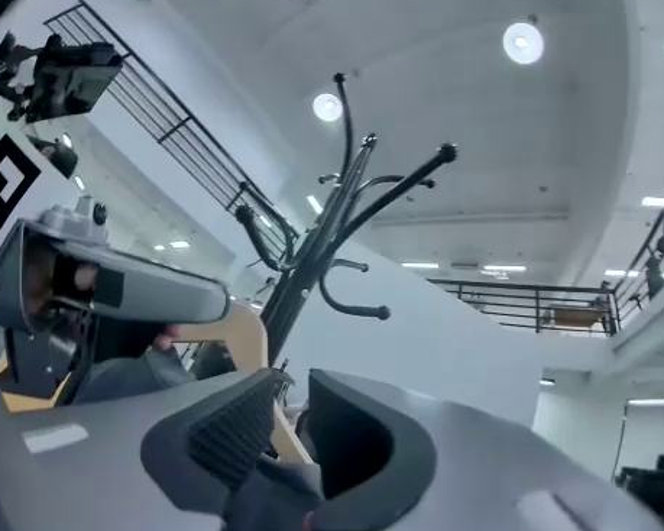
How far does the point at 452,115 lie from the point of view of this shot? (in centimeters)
315 centimeters
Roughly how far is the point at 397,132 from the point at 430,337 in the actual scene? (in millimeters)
3645 millimeters
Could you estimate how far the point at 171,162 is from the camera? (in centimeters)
282 centimeters
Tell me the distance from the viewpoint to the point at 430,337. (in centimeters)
204 centimeters
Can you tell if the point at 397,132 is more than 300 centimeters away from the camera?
Yes
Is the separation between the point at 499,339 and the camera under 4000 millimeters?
Yes
